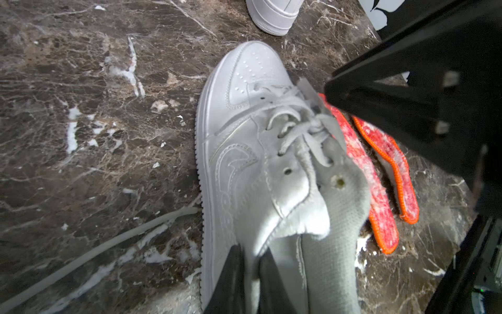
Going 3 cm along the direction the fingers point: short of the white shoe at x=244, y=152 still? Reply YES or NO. YES
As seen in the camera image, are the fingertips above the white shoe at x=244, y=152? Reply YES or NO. NO.
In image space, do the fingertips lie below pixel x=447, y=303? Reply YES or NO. NO.
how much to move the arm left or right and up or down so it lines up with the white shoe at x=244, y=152 0.1 cm left and 3.5 cm up to line up with the white shoe at x=244, y=152.
